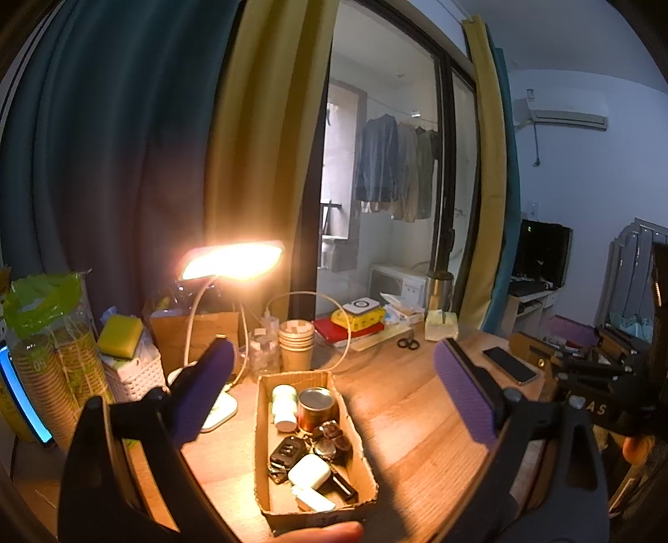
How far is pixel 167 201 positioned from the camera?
1.257 ft

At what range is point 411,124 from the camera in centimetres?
156.8

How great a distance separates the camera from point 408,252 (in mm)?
2650

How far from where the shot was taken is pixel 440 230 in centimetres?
122.8

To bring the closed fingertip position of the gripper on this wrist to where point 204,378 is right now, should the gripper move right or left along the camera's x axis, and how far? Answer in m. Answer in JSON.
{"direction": "left", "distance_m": 0.046}

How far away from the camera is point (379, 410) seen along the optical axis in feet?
1.361

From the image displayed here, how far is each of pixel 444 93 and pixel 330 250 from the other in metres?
1.769

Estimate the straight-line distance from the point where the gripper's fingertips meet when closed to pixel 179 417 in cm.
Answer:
8.5

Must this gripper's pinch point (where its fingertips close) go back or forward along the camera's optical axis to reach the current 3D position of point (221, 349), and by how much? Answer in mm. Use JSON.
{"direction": "back", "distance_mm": 36}

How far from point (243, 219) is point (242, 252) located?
266 mm

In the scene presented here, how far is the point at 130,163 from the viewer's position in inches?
12.75

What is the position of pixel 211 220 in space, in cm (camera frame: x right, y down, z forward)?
(-23.3, -9.8, 45.0)

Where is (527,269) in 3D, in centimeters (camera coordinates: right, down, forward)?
(146.6, -1.4, 151.6)

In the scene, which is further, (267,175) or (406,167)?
(406,167)

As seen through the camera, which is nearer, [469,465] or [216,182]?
[469,465]

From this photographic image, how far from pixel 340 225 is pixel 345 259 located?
1.125 ft

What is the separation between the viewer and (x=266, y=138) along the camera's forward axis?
48.6 cm

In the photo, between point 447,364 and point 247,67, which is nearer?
point 447,364

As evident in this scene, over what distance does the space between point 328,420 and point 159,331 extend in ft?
1.024

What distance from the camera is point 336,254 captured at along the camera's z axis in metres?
2.540

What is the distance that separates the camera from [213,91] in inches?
13.10

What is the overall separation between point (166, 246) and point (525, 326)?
1.911 meters

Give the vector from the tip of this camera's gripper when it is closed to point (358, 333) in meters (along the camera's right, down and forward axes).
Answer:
(0.069, 0.128, 0.528)

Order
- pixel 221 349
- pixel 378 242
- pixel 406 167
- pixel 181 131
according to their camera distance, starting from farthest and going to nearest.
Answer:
1. pixel 378 242
2. pixel 406 167
3. pixel 181 131
4. pixel 221 349

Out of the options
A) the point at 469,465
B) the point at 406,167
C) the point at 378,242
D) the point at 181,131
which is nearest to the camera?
the point at 469,465

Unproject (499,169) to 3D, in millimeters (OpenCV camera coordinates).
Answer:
(869, -526, 1044)

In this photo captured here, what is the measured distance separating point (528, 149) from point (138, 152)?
8.364 feet
